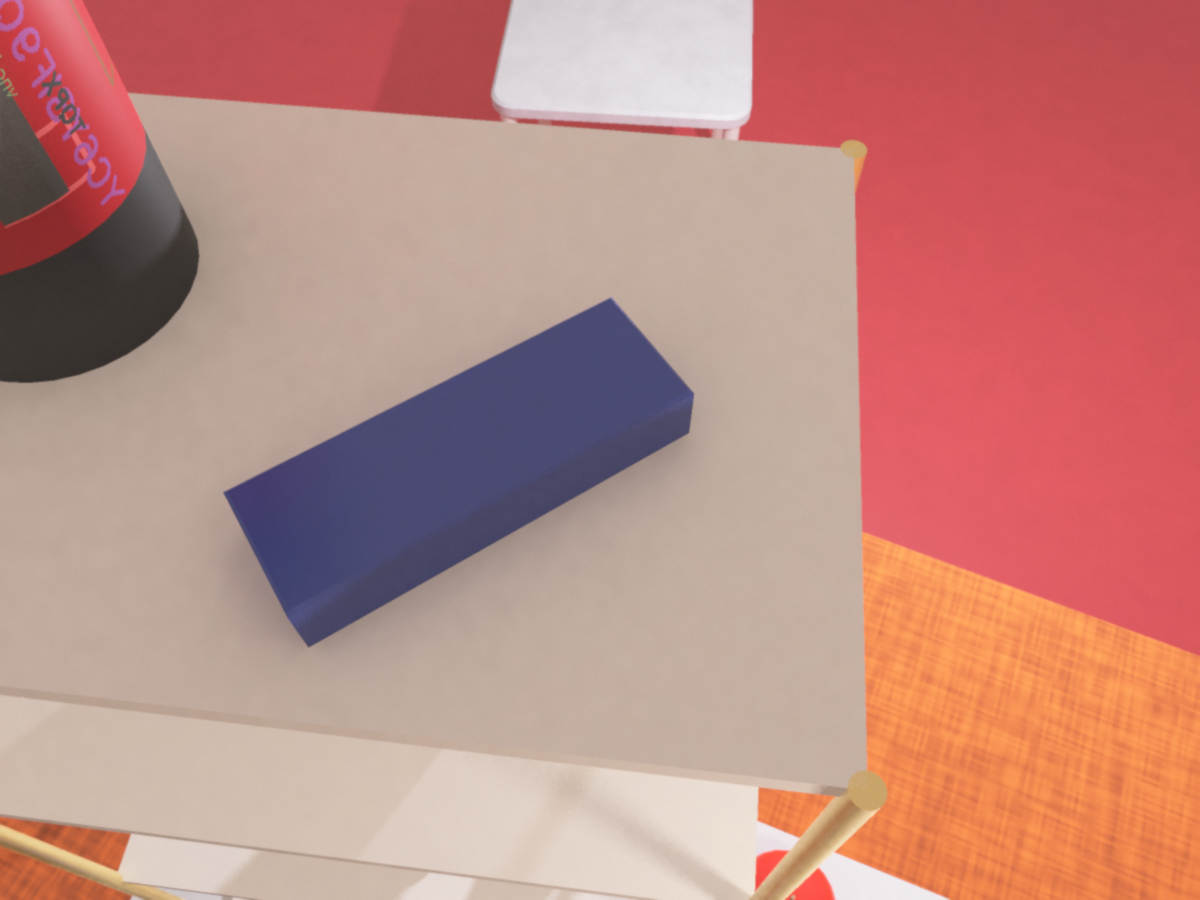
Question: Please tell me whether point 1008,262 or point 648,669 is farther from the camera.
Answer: Point 1008,262 is deeper.

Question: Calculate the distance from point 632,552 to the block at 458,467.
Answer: That's roughly 1.8 inches.

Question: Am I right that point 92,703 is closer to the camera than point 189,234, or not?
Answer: Yes.

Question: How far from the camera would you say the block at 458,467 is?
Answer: 9.0 inches or so.

